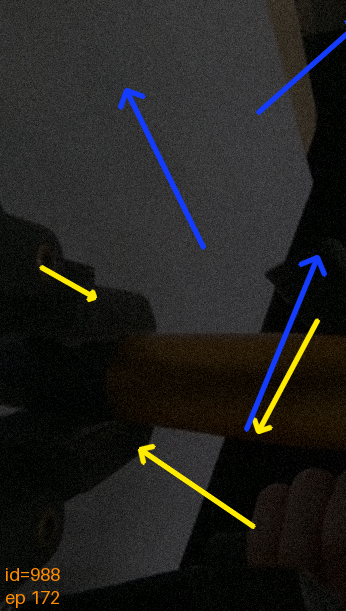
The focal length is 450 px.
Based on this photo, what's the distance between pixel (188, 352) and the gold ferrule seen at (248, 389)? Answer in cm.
around 1.1 cm

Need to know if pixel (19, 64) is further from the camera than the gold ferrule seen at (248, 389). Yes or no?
yes

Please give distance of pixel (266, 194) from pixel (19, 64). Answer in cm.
around 31.3 cm

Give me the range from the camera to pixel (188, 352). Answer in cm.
around 6.9 cm

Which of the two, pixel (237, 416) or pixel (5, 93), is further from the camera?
pixel (5, 93)

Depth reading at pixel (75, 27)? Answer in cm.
around 23.0 cm

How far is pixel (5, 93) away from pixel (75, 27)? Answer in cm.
around 5.9 cm

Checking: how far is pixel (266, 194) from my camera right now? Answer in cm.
around 47.2 cm

